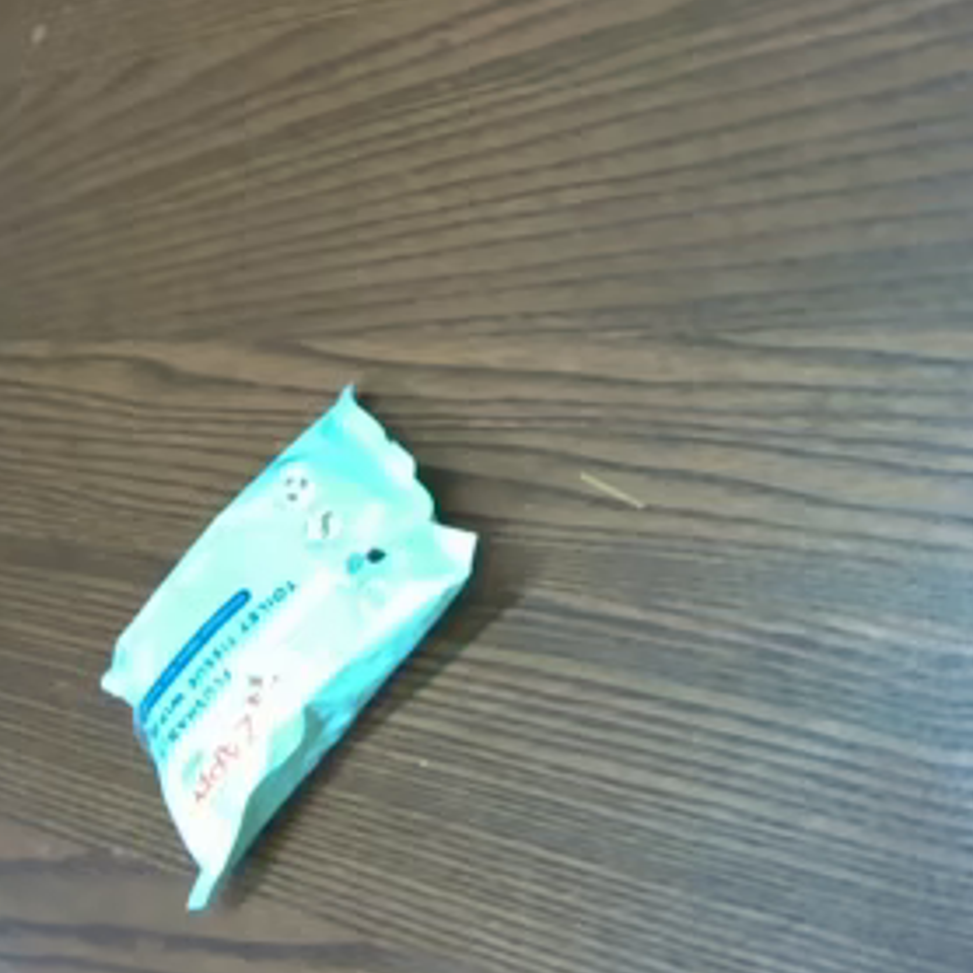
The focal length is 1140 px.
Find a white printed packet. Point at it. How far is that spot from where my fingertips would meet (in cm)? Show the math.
Where the fingertips would meet: at (456, 796), depth ≈ 9.5 cm
White printed packet: at (316, 579), depth ≈ 29.9 cm
Ahead = object depth − fingertip depth = 29.9 − 9.5 = 20.4 cm
Right of the fingertips ≈ -3.7 cm
Down from the fingertips ≈ 1.8 cm
Distance = √(ahead² + right² + down²) = √(20.4² + (-3.7)² + 1.8²) = 20.8 cm
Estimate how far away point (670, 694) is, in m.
0.271
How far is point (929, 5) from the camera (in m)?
0.290
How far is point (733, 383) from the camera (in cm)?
28.7
